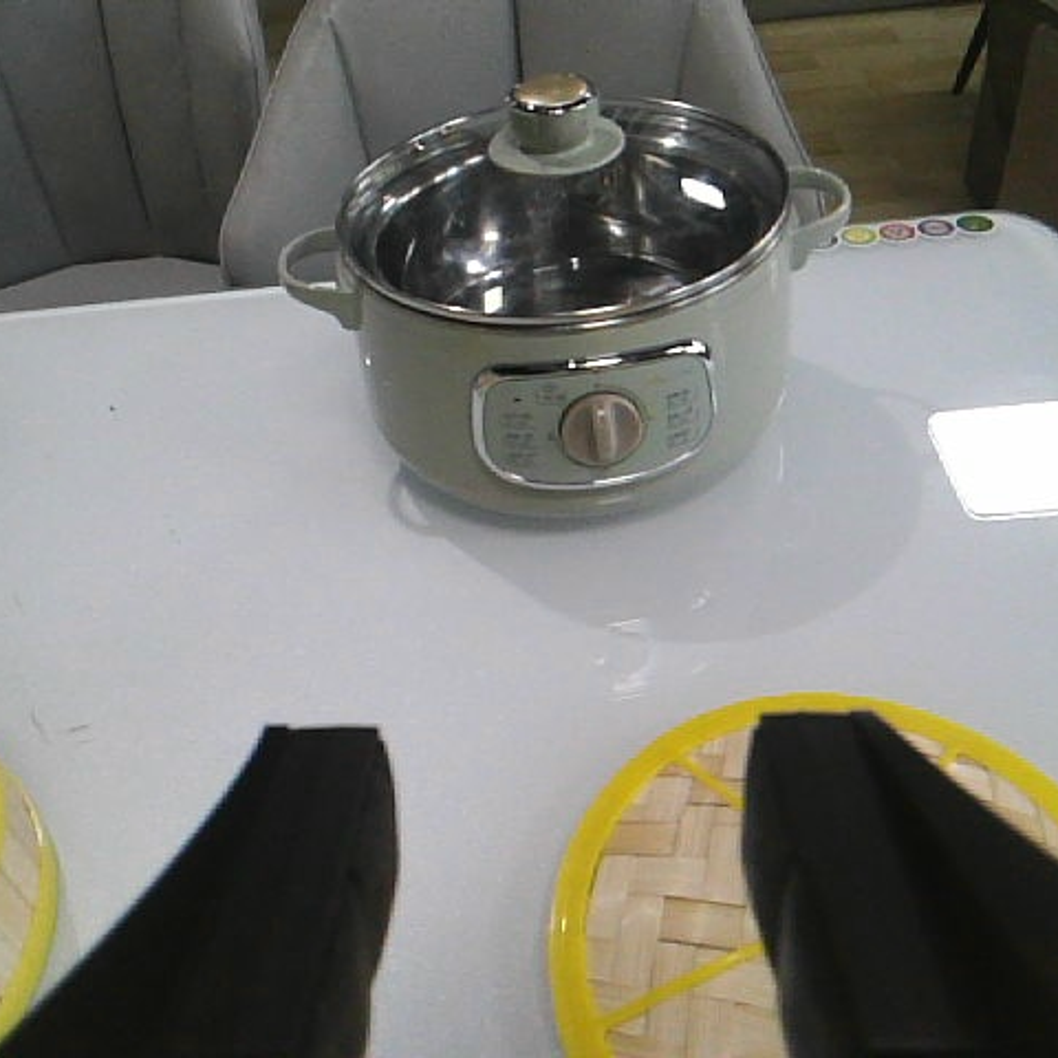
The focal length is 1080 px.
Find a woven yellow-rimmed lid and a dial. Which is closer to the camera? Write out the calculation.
Woven yellow-rimmed lid: at (662, 970), depth: about 38.7 cm
Dial: at (602, 424), depth: about 51.6 cm
Compare the depths: 38.7 < 51.6
Closer to the camera: woven yellow-rimmed lid
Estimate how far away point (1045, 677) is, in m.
0.501
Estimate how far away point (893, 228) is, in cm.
80.2
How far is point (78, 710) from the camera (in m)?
0.531
